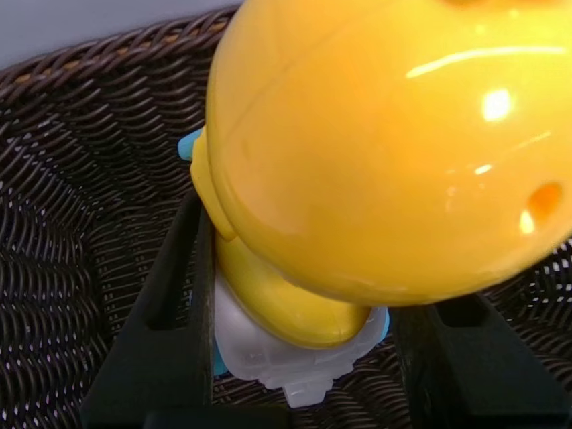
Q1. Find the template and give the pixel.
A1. I'd need a view that shows the template, and this one doesn't.

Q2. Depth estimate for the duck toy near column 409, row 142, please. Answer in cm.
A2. 6 centimetres

